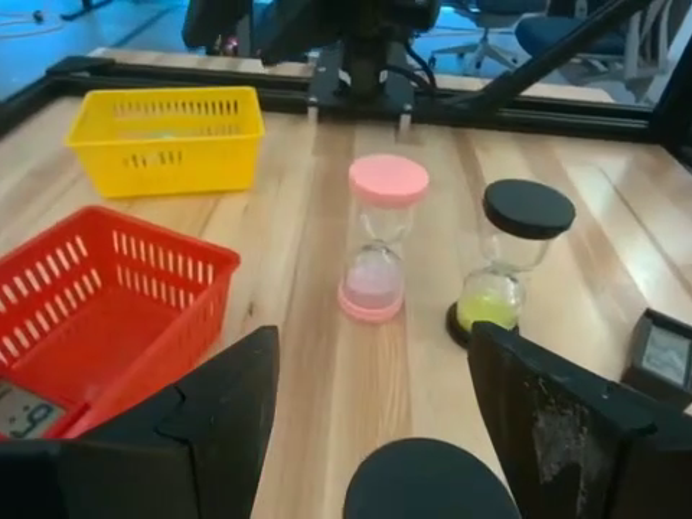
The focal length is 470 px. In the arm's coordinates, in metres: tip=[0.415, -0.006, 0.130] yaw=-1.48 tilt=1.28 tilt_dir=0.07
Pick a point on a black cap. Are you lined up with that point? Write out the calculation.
Black cap: at (428, 483)
Going straight down, the gripper lands at: (366, 444)
Error right in the picture ≈ 0.016 m
Error up in the picture ≈ -0.011 m
Picture right, in the arm's axes = (cos(yaw), sin(yaw)) = (cos(-1.48), sin(-1.48)) = (0.091, -0.996)
Picture up, in the arm's axes = (-sin(yaw), cos(yaw)) = (0.996, 0.091)
Move = error right × picture right + error up × picture up = 0.016 × (0.091, -0.996) + (-0.011) × (0.996, 0.091) = (-0.009, -0.017) m
Goal = tip + move = (0.415, -0.006) + (-0.009, -0.017) = (0.406, -0.023) m
Length of the move = √((-0.009)² + (-0.017)²) = 0.019 m
Lined up (within 0.02 m)? 0.019 < 0.02, so yes
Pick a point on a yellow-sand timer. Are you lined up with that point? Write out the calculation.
Yellow-sand timer: at (506, 260)
Going straight down, the gripper lands at: (366, 444)
Error right in the picture ≈ 0.085 m
Error up in the picture ≈ 0.129 m
Picture right, in the arm's axes = (cos(yaw), sin(yaw)) = (cos(-1.48), sin(-1.48)) = (0.091, -0.996)
Picture up, in the arm's axes = (-sin(yaw), cos(yaw)) = (0.996, 0.091)
Move = error right × picture right + error up × picture up = 0.085 × (0.091, -0.996) + 0.129 × (0.996, 0.091) = (0.136, -0.073) m
Goal = tip + move = (0.415, -0.006) + (0.136, -0.073) = (0.551, -0.079) m
Length of the move = √(0.136² + (-0.073)²) = 0.154 m
Lined up (within 0.02 m)? 0.154 ≥ 0.02, so no
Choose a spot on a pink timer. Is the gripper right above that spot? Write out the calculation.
Pink timer: at (381, 237)
Going straight down, the gripper lands at: (366, 444)
Error right in the picture ≈ 0.018 m
Error up in the picture ≈ 0.153 m
Picture right, in the arm's axes = (cos(yaw), sin(yaw)) = (cos(-1.48), sin(-1.48)) = (0.091, -0.996)
Picture up, in the arm's axes = (-sin(yaw), cos(yaw)) = (0.996, 0.091)
Move = error right × picture right + error up × picture up = 0.018 × (0.091, -0.996) + 0.153 × (0.996, 0.091) = (0.154, -0.004) m
Goal = tip + move = (0.415, -0.006) + (0.154, -0.004) = (0.569, -0.010) m
Length of the move = √(0.154² + (-0.004)²) = 0.154 m
Lined up (within 0.02 m)? 0.154 ≥ 0.02, so no
